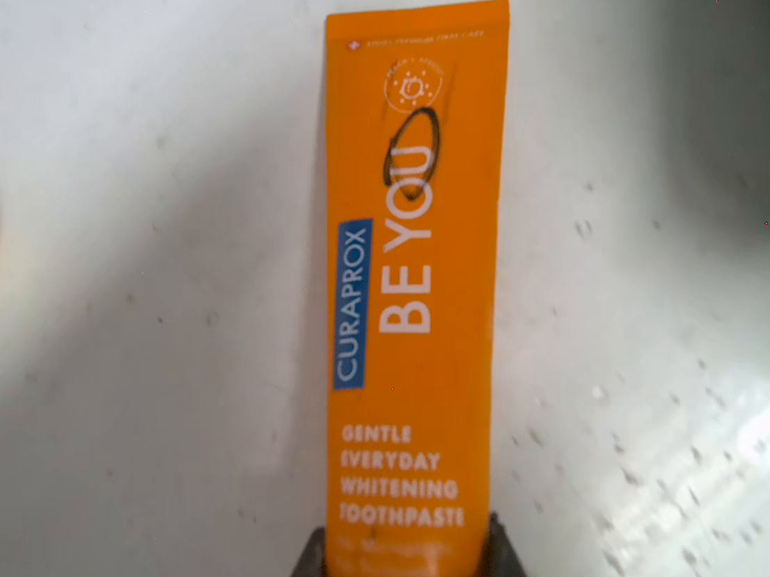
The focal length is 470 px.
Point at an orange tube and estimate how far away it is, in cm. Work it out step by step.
Position in the image: (416, 67)
Edge pixels: (332, 352), (491, 353)
Span in the image = √((491 − 332)² + (353 − 352)²) = 159 px
Physical span ≈ 3.1 cm
Distance from the camera = focal length × physical span ÷ span in the image = 470 × 3.1 ÷ 159 = 9.2 cm
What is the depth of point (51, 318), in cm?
12.6
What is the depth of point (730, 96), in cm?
9.6
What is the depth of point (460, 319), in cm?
9.0
